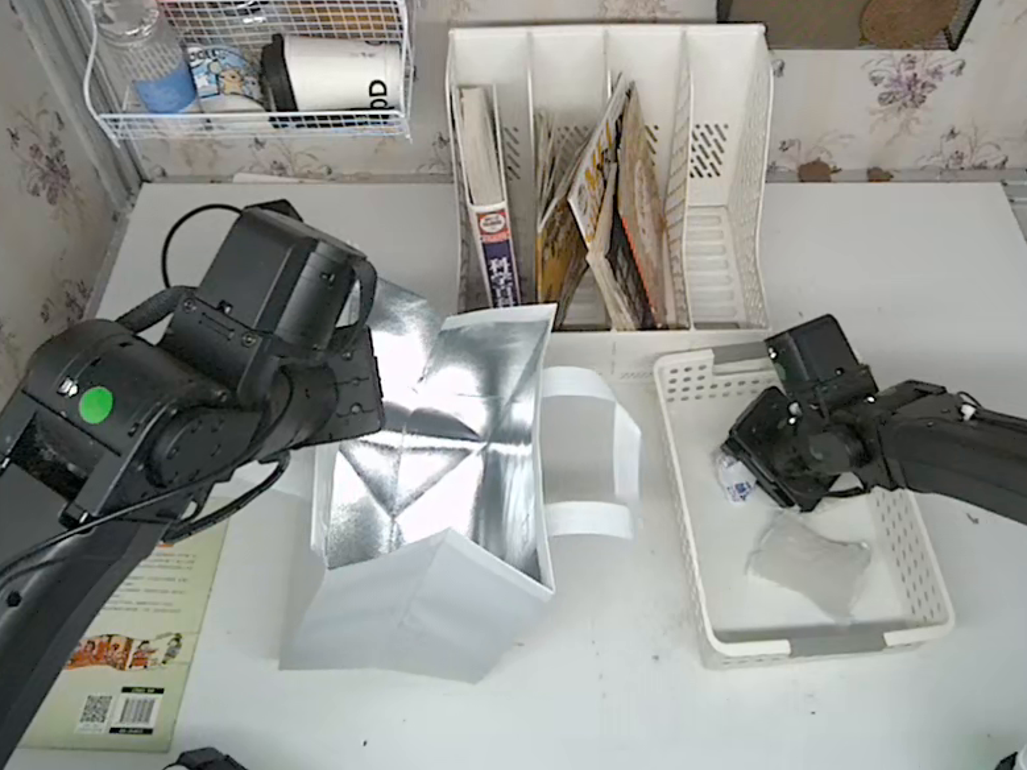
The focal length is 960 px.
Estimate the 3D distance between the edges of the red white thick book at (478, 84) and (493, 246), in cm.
19.1
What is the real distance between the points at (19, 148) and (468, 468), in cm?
59.5
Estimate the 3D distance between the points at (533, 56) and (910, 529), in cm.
58.4
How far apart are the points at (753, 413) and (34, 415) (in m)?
0.616
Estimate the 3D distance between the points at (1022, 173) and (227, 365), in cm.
114.3
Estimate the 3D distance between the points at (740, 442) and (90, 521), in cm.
59.4
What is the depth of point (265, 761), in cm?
86.0
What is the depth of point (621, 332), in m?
0.978
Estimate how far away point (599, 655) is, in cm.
85.6
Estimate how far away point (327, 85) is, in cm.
94.9
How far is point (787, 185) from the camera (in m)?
1.255
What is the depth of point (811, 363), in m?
0.766
